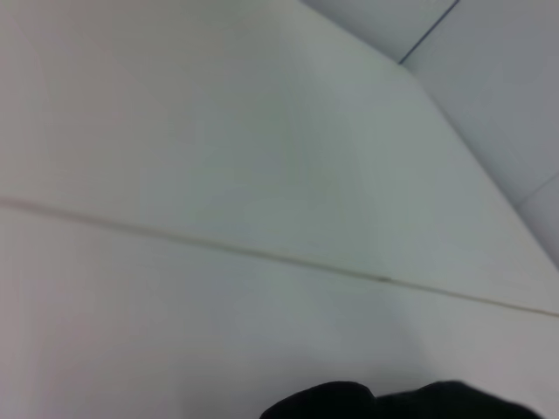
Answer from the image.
Q: Are the camera and point 527,367 less than 30 centimetres apart?
A: no
Q: Of point 232,167 and point 259,390, which sits deeper in the scene? Tell me briefly.
A: Probably point 232,167.
Q: I want to know how far point 419,365 is from the camera. Use centimeters. Answer in a sentence.
A: It's about 38.9 centimetres away.
Q: What distance separates point 424,67 from the camera (centimeters)? Tell me briefly.
A: About 100.5 centimetres.
Q: Let me check the distance from point 419,365 to point 232,167. Use centimeters. Tell me briefly.
A: 20.1 centimetres
